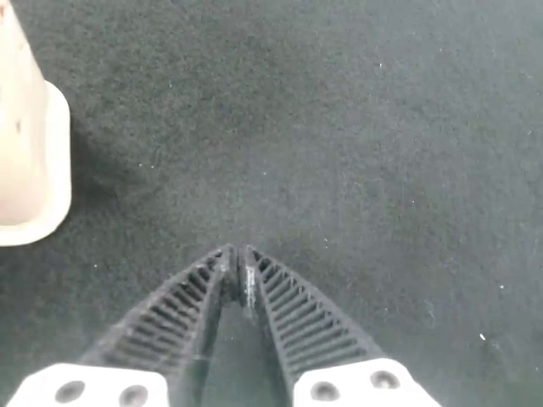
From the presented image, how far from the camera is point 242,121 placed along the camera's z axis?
0.201 metres

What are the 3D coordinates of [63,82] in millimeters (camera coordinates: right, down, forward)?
(-103, -57, 181)

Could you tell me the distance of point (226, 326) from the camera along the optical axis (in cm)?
16.5

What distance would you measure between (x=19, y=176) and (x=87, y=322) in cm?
6.2

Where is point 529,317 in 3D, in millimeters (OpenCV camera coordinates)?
(140, 65, 217)

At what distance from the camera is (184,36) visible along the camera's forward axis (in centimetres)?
20.8

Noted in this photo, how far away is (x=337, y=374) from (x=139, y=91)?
166 mm

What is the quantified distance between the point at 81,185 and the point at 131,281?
4.8cm

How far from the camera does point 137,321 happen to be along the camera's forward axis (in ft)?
0.307

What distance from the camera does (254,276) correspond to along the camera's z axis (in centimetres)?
11.9

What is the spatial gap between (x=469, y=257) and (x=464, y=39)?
0.522 feet

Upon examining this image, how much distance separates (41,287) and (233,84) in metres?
0.132

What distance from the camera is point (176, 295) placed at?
10.8cm

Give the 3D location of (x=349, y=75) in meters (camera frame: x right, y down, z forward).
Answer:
(0.042, -0.078, 0.233)

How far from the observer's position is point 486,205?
23.3 centimetres

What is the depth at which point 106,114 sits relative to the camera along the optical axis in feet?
0.596

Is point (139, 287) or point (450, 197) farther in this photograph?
point (450, 197)

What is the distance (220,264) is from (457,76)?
0.221 metres

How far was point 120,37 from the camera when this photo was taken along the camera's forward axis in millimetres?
197

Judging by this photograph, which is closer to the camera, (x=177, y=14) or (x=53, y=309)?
(x=53, y=309)

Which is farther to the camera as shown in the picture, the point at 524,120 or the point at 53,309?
the point at 524,120
